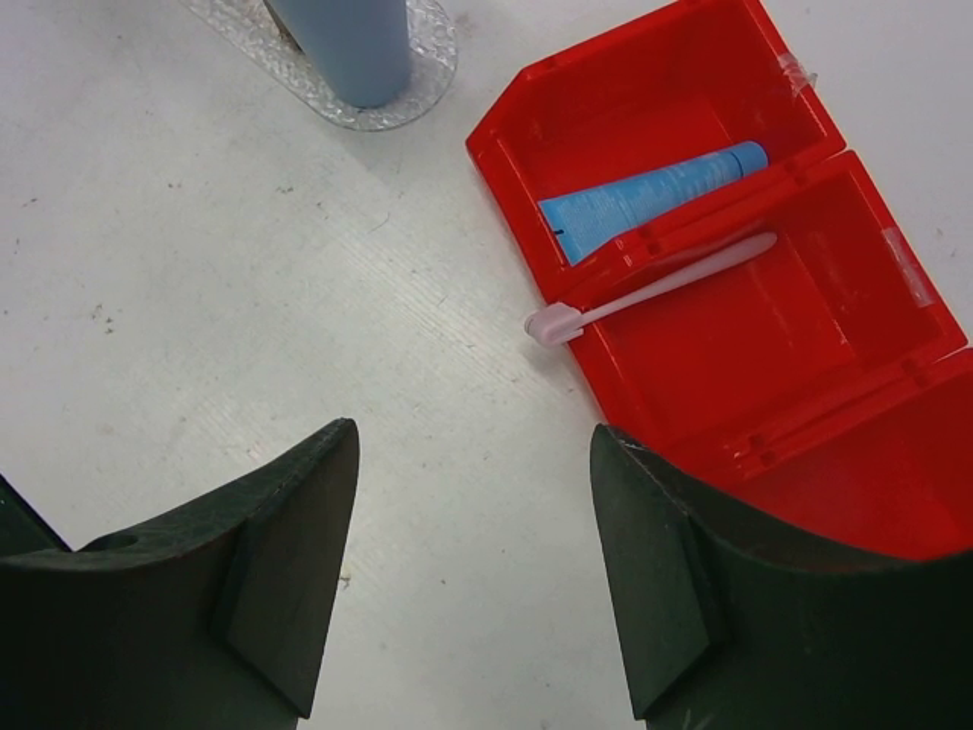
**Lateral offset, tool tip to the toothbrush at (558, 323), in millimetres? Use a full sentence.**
Centering the tool tip on the toothbrush at (558, 323) calls for a sideways translation of 45 mm to the right.

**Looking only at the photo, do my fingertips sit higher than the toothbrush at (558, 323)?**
No.

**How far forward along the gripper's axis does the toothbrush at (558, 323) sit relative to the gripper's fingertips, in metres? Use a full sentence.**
In the pointing direction, the distance still to close between the jaws and the toothbrush at (558, 323) is 0.148 m.

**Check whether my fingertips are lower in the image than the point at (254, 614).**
No.

